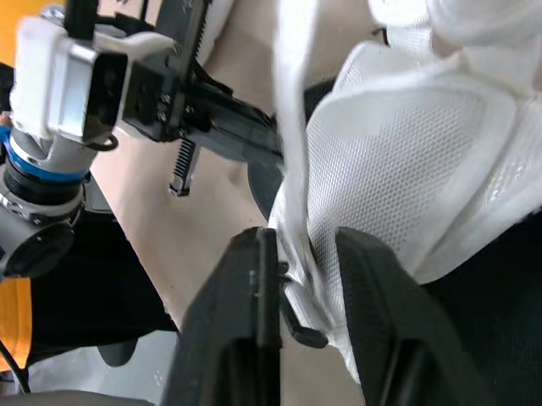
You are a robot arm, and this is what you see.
Range to the spot at [121, 194] (inches)? A rough figure will do.
Answer: 15 inches
The spot at [26, 300] or the spot at [179, 137], which one's closer?
Answer: the spot at [179, 137]
Range to the spot at [11, 150] (inches)? A rough figure will do.
Answer: 9 inches
